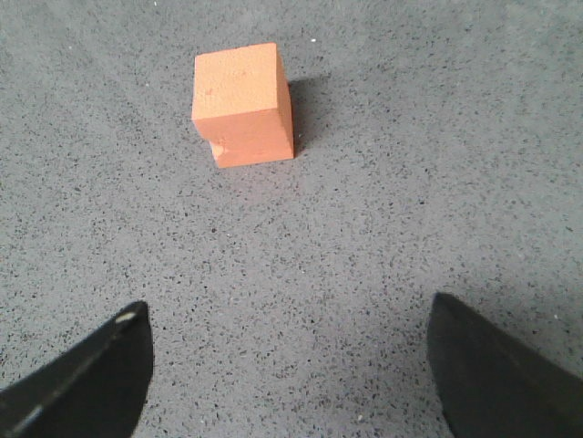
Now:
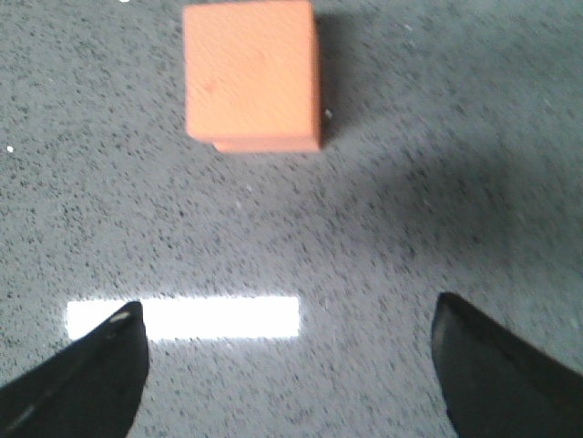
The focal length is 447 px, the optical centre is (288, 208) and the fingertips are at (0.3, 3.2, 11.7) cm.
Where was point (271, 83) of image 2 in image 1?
[250, 84]
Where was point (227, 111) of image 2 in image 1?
[219, 104]
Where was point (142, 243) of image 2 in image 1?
[152, 239]
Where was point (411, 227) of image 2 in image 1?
[369, 200]
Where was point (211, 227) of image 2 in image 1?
[209, 221]
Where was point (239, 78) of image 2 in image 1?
[228, 85]
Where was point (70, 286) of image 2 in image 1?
[87, 281]
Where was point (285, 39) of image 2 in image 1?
[259, 62]
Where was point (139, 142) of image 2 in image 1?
[158, 170]
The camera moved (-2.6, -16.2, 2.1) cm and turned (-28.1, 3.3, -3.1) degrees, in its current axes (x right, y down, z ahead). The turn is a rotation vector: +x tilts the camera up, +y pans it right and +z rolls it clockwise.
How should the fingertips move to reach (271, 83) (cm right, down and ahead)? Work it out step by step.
In image 1: (250, 84)
Lens distortion: small
Corrected for the turn = (250, 84) rotated by (28.1, -3.3, 3.1) degrees = (223, -224)
Disparity in y = -224 - 83 = -307 px
Pixels from centre = -224 - 208 = -432 px
Depth = (focal length * move down - pixels from centre * move ahead) / disparity = (447 * (-16.2) - (-432) * 2.1) / (-307) = (-7241.4 - (-907.2)) / (-307) = -6334.2 / (-307) = 20.6 cm
Right of the camera = (x - centre x) * depth / focal length = (271 - 288) * 20.6 / 447 = -0.8 cm
Down from the camera = (y - centre y) * depth / focal length = (83 - 208) * 20.6 / 447 = -5.8 cm
Offset = (right, down, depth) - fingertips = (-0.8, -5.8, 20.6) - (0.3, 3.2, 11.7) = (-1.1, -9.0, 8.9) cm
Would the fingertips close on that exact spot? no
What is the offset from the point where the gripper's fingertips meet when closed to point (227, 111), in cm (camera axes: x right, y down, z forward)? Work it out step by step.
In image 1: (219, 104)
Lens distortion: small
Corrected for the turn = (219, 104) rotated by (28.1, -3.3, 3.1) degrees = (182, -193)
Disparity in y = -193 - 111 = -304 px
Pixels from centre = -193 - 208 = -401 px
Depth = (focal length * move down - pixels from centre * move ahead) / disparity = (447 * (-16.2) - (-401) * 2.1) / (-304) = (-7241.4 - (-842.1)) / (-304) = -6399.3 / (-304) = 21.1 cm
Right of the camera = (x - centre x) * depth / focal length = (227 - 288) * 21.1 / 447 = -2.9 cm
Down from the camera = (y - centre y) * depth / focal length = (111 - 208) * 21.1 / 447 = -4.6 cm
Offset = (right, down, depth) - fingertips = (-2.9, -4.6, 21.1) - (0.3, 3.2, 11.7) = (-3.2, -7.8, 9.4) cm
Would the fingertips close on that exact spot? no
